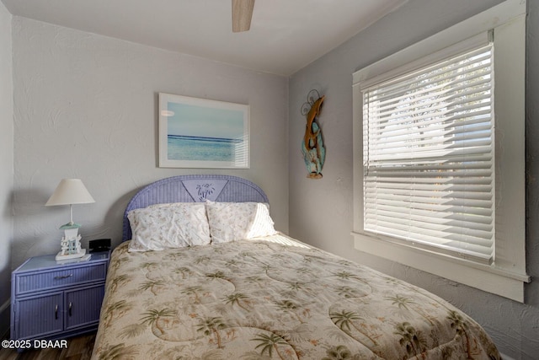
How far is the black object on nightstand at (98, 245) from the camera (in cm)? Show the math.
Edge pixels: (88, 246), (111, 244)
Physical span ≈ 19.8 cm
Span in the image = √((111 − 88)² + (246 − 244)²) = 23 px
Focal length ≈ 270 px
Depth = focal length × physical span / span in the image = 270 × 19.8 / 23 = 232.4 cm
